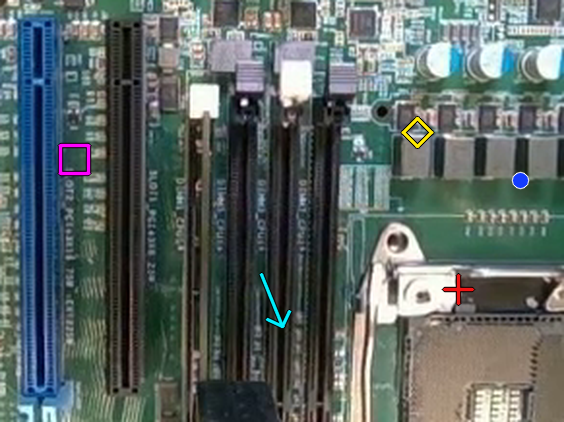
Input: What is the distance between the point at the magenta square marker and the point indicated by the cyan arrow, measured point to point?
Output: 66 millimetres
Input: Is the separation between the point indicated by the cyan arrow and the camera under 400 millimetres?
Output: yep
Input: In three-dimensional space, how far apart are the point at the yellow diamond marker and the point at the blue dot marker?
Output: 29 millimetres
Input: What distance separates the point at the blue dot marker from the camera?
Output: 202 millimetres
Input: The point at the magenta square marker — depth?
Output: 184 millimetres
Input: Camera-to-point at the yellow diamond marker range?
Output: 196 millimetres
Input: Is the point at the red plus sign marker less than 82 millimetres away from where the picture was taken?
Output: nope
